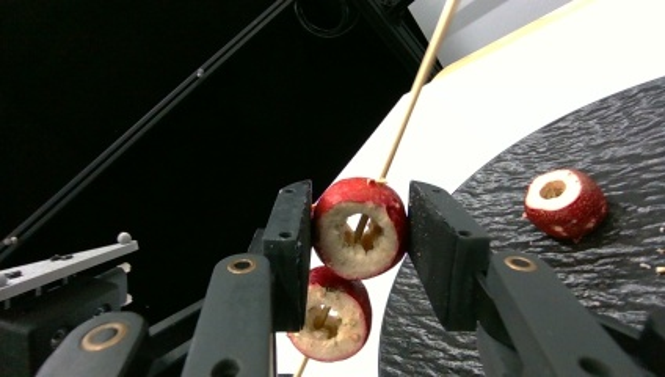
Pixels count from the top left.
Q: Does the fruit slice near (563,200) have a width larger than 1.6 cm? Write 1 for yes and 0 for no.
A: 1
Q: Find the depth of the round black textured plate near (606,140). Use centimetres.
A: 16.5 cm
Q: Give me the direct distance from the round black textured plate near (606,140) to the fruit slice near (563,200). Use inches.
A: 2.1 in
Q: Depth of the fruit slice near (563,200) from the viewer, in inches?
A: 5.6 in
